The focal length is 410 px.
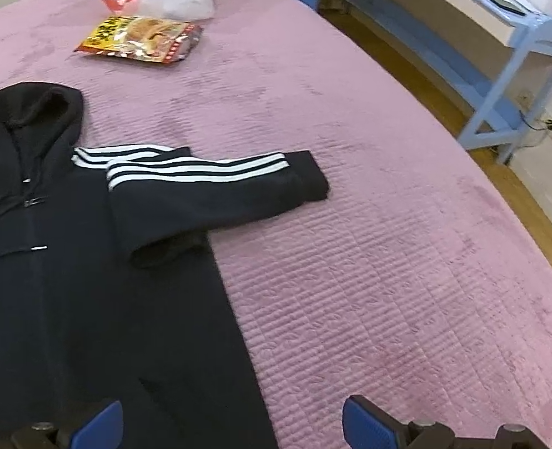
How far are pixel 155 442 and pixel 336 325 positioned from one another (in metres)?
0.29

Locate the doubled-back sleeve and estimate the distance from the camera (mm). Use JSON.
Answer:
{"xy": [214, 187], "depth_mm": 633}

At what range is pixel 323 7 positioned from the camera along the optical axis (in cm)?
231.9

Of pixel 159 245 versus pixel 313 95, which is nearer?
pixel 159 245

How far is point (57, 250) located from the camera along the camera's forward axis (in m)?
0.55

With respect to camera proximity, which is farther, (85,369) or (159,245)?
(159,245)

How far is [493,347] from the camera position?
591 millimetres

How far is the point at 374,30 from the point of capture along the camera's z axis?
223.6cm

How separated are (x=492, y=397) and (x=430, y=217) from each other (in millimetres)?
334

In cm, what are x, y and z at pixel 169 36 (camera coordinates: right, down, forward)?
(-22.4, -43.5, 84.4)

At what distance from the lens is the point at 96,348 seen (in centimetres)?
47.9

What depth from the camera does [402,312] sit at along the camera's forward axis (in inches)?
23.34

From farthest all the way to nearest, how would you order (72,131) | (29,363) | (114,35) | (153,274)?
(114,35)
(72,131)
(153,274)
(29,363)

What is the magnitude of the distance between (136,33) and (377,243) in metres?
0.69

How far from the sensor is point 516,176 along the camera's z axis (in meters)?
1.80

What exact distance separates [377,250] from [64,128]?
1.913 ft

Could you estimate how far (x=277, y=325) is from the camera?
1.777ft

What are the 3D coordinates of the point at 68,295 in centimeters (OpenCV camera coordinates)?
(-28.7, 9.0, 51.5)
